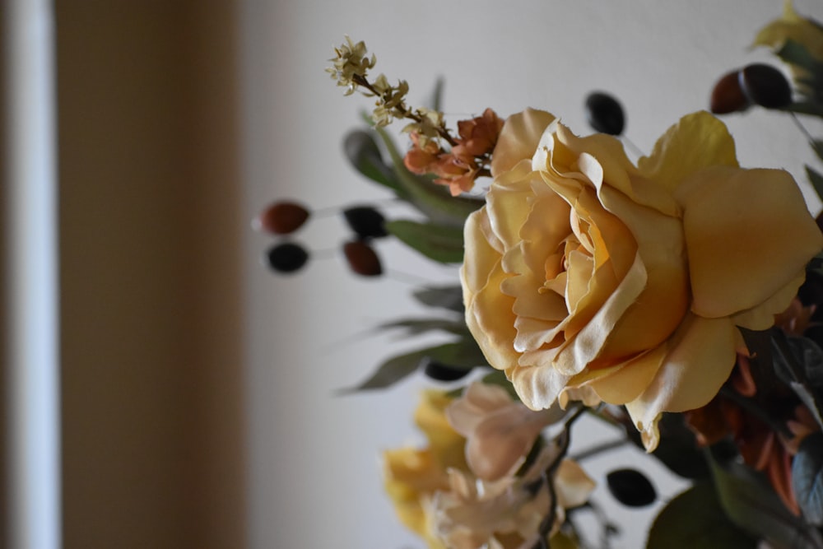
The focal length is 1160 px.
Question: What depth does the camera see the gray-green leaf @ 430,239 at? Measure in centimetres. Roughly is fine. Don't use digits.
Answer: Forty-three centimetres.

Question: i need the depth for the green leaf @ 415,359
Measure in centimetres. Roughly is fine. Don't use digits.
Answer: Forty-five centimetres.

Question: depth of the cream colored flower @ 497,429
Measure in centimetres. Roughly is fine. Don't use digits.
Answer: Thirty-eight centimetres.

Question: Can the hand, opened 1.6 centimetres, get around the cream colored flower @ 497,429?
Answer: Nope.

